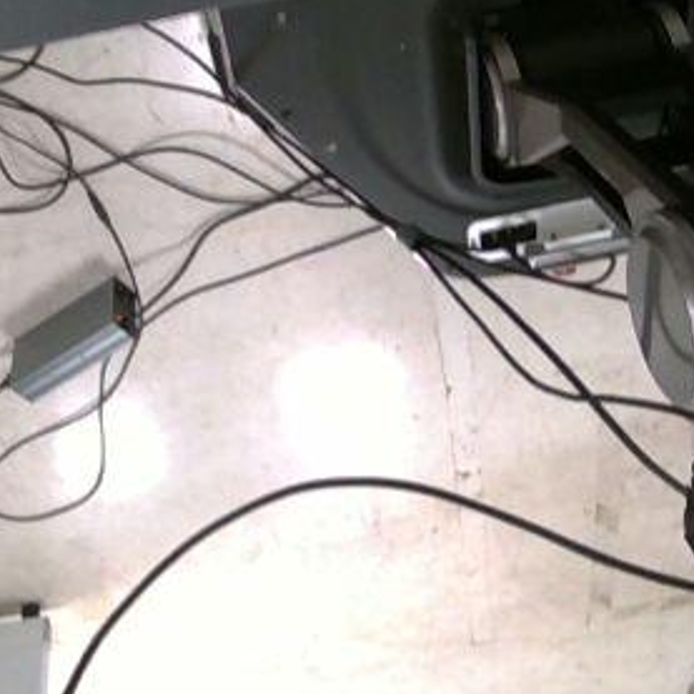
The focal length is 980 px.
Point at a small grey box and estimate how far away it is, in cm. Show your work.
Position in the image: (96, 321)
Opposite edges: (11, 378), (134, 300)
Span in pixels = sqrt((134 - 11)^2 + (378 - 300)^2) = 146 px
Real span ≈ 23.6 cm
Distance = focal length * real span / span in pixels = 980 * 23.6 / 146 = 158.4 cm
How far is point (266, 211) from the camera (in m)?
1.495
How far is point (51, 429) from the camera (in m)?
1.795
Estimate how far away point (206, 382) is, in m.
1.744
